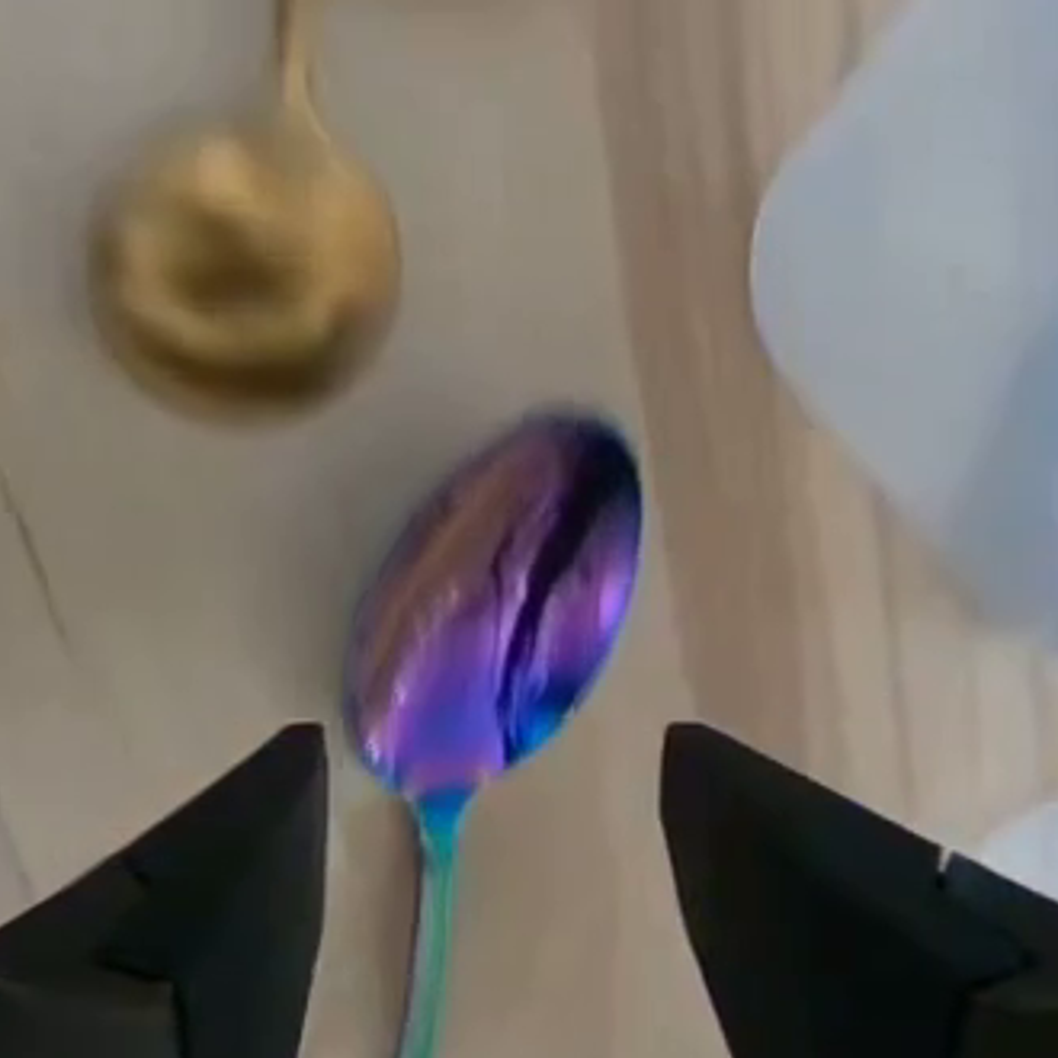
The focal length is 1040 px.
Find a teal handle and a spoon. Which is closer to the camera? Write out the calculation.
Teal handle: pixel (437, 812), depth: about 15.9 cm
Spoon: pixel (245, 238), depth: about 13.0 cm
Depths: 13.0 < 15.9
Closer: spoon
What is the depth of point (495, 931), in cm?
17.8
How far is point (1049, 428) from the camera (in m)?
0.207
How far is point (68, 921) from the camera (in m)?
0.064
